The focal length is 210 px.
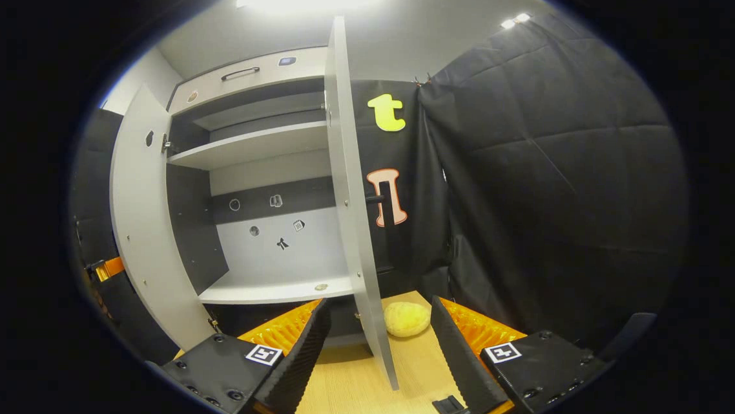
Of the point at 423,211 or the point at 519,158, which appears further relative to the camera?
the point at 423,211

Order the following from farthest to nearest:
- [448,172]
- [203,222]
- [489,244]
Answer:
[448,172]
[489,244]
[203,222]

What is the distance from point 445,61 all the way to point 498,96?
80.9 centimetres

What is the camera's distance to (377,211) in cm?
98.9

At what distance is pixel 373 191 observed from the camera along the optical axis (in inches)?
39.10

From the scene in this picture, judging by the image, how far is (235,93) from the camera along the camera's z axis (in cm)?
32.8

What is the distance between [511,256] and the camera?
69.0cm

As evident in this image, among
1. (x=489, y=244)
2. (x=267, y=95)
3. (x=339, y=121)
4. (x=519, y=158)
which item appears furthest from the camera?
(x=489, y=244)

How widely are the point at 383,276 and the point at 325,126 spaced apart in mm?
864

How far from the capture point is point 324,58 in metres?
0.35

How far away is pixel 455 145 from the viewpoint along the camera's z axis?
0.89m

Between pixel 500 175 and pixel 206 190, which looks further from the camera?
pixel 500 175

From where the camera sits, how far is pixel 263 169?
1.803 ft

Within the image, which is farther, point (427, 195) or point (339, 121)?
point (427, 195)

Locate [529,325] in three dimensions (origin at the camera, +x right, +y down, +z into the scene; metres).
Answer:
(0.694, 0.578, 0.562)

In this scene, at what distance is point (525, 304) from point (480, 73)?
1.13 meters

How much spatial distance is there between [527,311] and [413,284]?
24.87 inches

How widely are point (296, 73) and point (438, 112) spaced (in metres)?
0.84

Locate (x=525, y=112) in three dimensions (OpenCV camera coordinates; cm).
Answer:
(52.0, -37.1, 48.7)

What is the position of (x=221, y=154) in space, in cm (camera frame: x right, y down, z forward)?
(-34.1, -14.0, 39.1)

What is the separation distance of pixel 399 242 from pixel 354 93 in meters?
0.94

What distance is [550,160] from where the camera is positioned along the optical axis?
0.44 metres

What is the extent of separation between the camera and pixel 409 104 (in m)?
1.08
